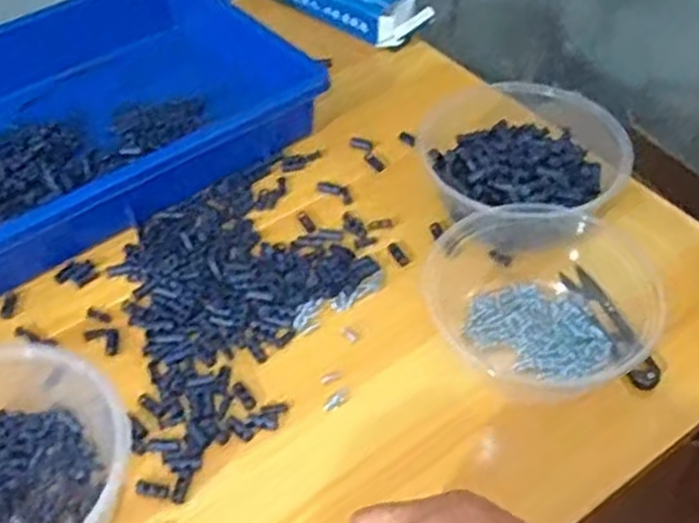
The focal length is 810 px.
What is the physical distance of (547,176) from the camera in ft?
1.874

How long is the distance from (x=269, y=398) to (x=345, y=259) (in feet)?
0.388

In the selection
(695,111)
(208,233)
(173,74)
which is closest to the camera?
(208,233)

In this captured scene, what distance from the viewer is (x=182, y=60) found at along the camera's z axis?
754 mm

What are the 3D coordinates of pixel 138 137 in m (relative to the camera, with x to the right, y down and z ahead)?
(-0.169, -0.099, 0.652)

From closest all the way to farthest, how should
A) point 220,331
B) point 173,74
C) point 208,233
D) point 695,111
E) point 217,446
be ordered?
1. point 217,446
2. point 220,331
3. point 208,233
4. point 173,74
5. point 695,111

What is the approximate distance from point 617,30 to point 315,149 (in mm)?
586

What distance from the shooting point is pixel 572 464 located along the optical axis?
483mm

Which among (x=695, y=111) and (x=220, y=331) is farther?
(x=695, y=111)

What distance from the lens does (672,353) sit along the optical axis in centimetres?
50.5

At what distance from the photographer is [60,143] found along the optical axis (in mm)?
656

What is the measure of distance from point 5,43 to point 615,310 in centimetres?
55.5

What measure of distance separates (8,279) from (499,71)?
2.625 feet

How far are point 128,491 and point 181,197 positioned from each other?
0.245 m

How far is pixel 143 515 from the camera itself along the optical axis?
0.444 m

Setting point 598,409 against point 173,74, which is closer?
point 598,409

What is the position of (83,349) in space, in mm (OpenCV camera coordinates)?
(-171, 57, 520)

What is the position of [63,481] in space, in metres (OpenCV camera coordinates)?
(-0.161, 0.123, 0.452)

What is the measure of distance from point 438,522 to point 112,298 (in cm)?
32.1

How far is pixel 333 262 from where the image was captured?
0.559m

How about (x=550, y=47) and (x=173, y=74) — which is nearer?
(x=173, y=74)

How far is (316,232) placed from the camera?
590 mm

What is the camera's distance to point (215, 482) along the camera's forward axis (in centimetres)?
45.7
